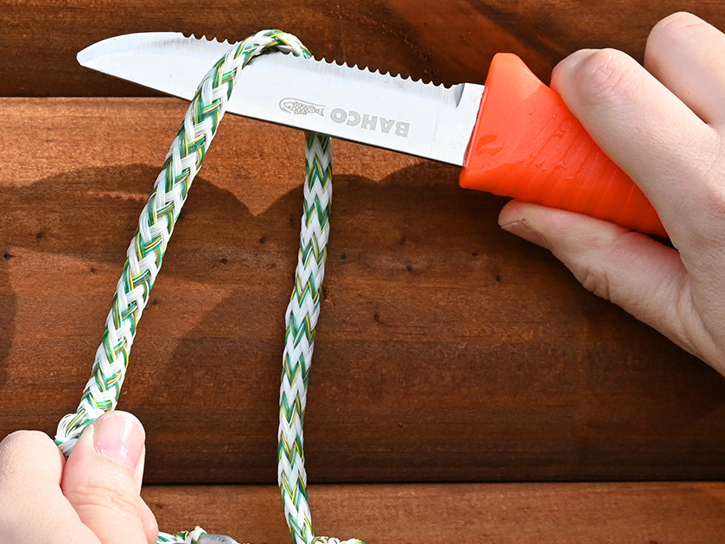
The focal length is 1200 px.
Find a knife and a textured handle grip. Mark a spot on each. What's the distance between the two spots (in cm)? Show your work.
Knife: pixel (406, 118), depth ≈ 30.4 cm
Textured handle grip: pixel (546, 154), depth ≈ 30.3 cm
Gap in the image plane ≈ 3.6 cm
Depth gap = 30.4 - 30.3 = 0.1 cm
Straight-line distance = √(gap in the image plane² + depth gap²) = √(3.6² + 0.1²) = 3.6 cm
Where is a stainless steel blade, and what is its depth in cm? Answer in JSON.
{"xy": [306, 94], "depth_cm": 30.1}
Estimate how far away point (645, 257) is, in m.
0.303
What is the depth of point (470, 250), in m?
0.319
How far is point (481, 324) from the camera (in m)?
0.317
